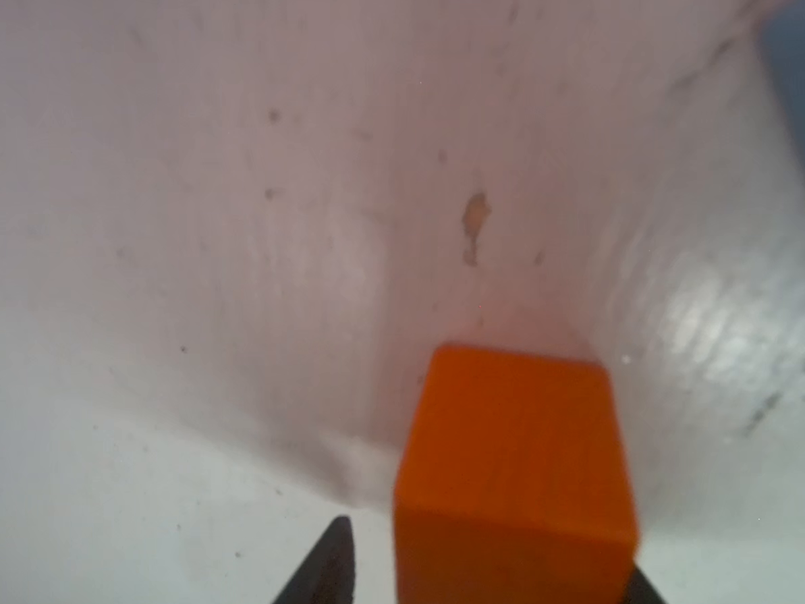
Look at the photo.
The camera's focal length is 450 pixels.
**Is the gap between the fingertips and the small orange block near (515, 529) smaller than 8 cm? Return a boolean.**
true

